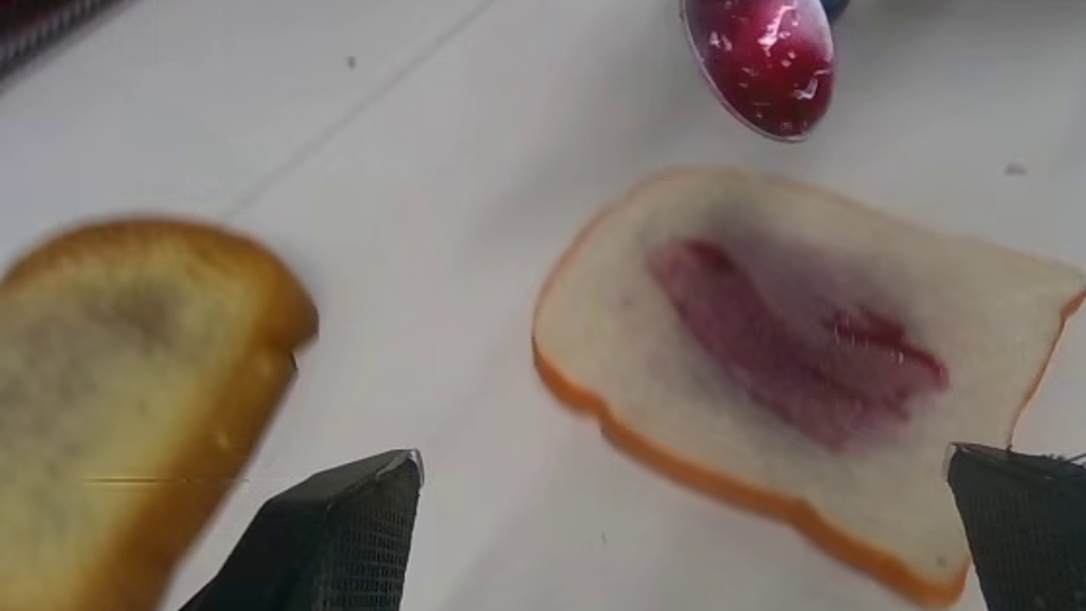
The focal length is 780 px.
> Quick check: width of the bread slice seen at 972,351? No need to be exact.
Best guess: 13 centimetres.
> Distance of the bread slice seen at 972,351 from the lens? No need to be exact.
I'd say 20 centimetres.
